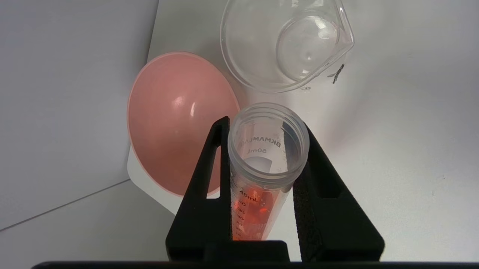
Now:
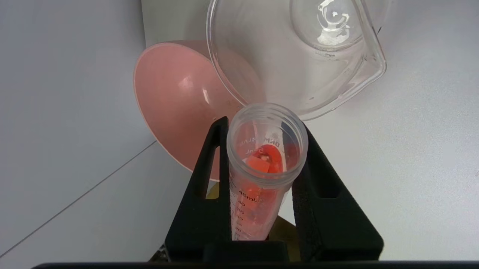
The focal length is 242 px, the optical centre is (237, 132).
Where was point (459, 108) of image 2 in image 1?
[407, 131]
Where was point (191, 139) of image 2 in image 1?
[170, 160]
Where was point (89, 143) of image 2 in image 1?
[57, 152]
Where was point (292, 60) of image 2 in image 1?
[275, 91]
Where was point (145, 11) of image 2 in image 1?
[152, 47]
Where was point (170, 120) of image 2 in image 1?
[153, 138]
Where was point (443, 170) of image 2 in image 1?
[403, 194]
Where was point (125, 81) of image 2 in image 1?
[116, 101]
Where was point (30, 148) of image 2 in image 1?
out of view
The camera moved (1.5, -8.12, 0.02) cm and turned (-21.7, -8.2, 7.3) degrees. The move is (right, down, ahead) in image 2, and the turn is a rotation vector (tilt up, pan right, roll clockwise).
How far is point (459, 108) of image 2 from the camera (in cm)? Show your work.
In image 1: (407, 131)
Lens distortion: small
Corrected for the turn = (407, 131) rotated by (21.7, 8.2, -7.3) degrees = (479, -3)
Disparity in y = -3 − 108 = -111 px
Pixels from centre = -3 − 132 = -135 px
Depth = (focal length × move down − pixels from centre × move ahead) ÷ disparity = (242 × (-8.12) − (-135) × 0.02) ÷ (-111) = (-1965.04 − (-2.7)) ÷ (-111) = -1962.34 ÷ (-111) = 17.7 cm
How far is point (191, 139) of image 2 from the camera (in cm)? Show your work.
In image 1: (170, 160)
Lens distortion: small
Corrected for the turn = (170, 160) rotated by (21.7, 8.2, -7.3) degrees = (203, 74)
Disparity in y = 74 − 139 = -65 px
Pixels from centre = 74 − 132 = -58 px
Depth = (focal length × move down − pixels from centre × move ahead) ÷ disparity = (242 × (-8.12) − (-58) × 0.02) ÷ (-65) = (-1965.04 − (-1.16)) ÷ (-65) = -1963.88 ÷ (-65) = 30.2 cm
